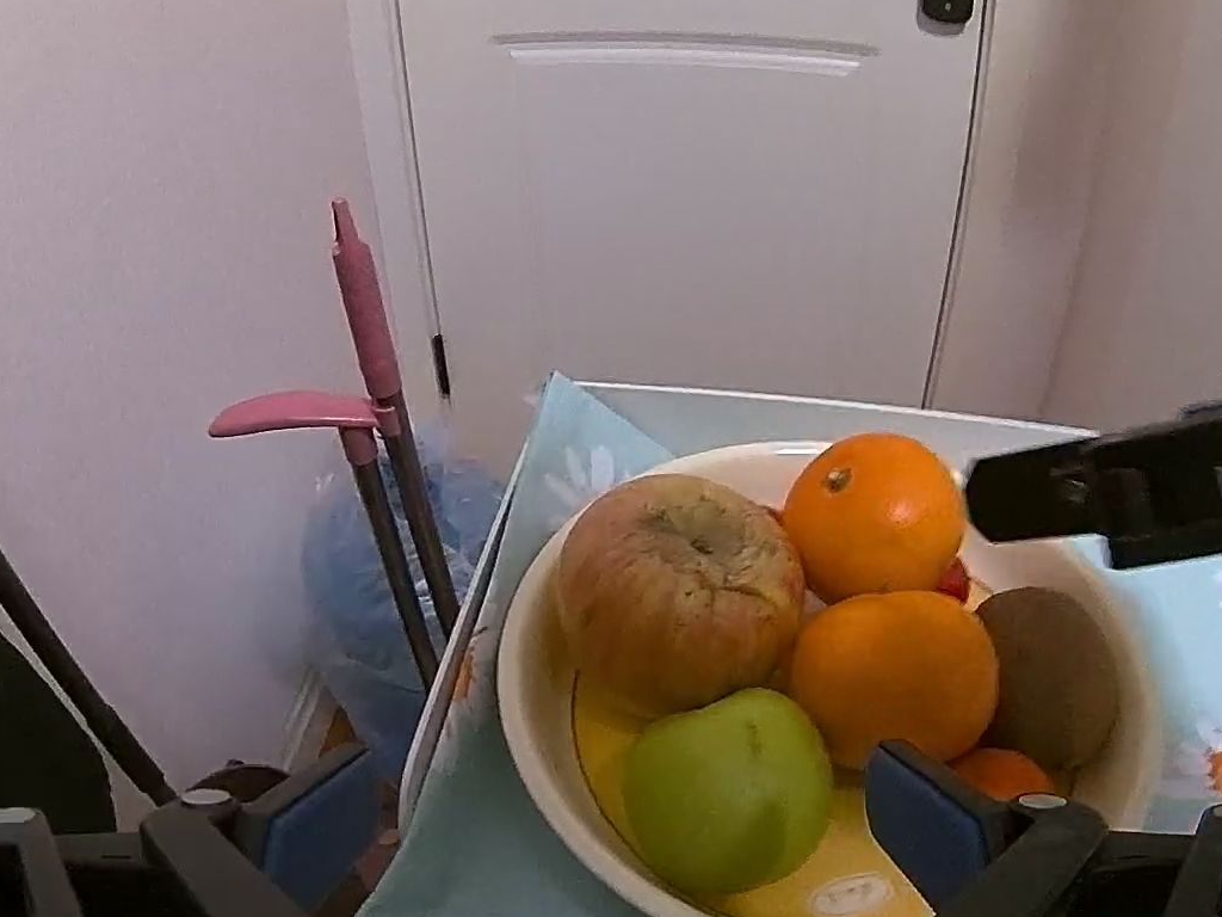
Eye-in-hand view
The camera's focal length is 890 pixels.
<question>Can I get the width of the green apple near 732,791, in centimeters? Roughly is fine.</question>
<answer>5 cm wide.</answer>
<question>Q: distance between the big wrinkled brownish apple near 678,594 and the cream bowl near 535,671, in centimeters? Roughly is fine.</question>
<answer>Roughly 6 cm in a straight line.</answer>
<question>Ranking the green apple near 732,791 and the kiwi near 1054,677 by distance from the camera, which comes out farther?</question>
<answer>The kiwi is more distant.</answer>
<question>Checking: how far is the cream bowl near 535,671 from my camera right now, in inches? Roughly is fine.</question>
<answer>Depth: 10 in.</answer>
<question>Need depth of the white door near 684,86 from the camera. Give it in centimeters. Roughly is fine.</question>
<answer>It's roughly 105 cm from the lens.</answer>
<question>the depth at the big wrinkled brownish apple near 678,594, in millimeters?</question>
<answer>About 230 mm from the camera.</answer>
